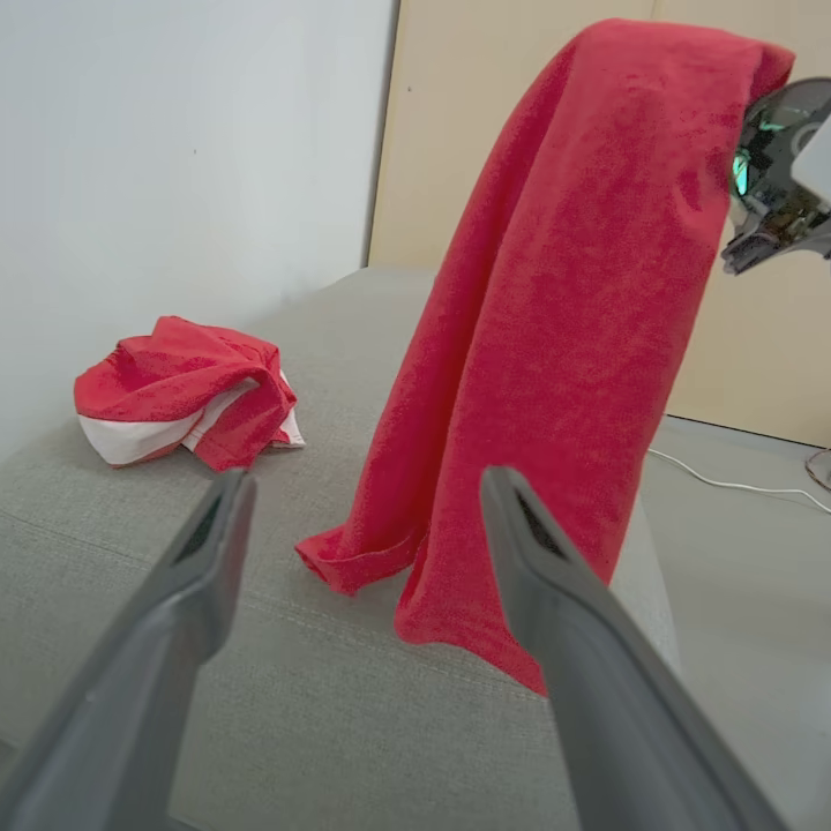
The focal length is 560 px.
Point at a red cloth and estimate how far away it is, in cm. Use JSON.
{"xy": [536, 376], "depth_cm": 24.2}
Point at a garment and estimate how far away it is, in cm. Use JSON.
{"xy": [187, 388], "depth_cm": 43.1}
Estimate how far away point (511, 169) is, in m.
0.247
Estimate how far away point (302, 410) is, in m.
0.546
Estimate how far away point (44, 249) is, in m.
0.593
